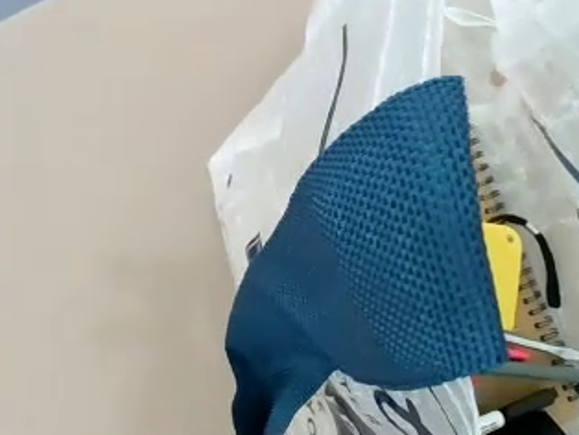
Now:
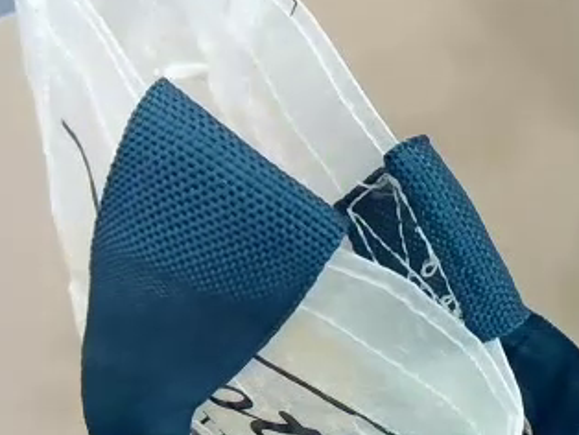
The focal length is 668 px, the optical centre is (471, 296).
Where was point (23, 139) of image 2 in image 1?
[119, 91]
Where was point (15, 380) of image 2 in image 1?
[123, 330]
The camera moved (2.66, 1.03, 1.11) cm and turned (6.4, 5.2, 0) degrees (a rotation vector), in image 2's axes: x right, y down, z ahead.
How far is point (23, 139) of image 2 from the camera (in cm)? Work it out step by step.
Same point in image 1: (119, 91)
Lens distortion: too large to triangulate
Depth ≈ 33.2 cm
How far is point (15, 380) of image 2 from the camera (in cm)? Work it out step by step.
Same point in image 1: (123, 330)
Lens distortion: too large to triangulate
Depth ≈ 31.5 cm
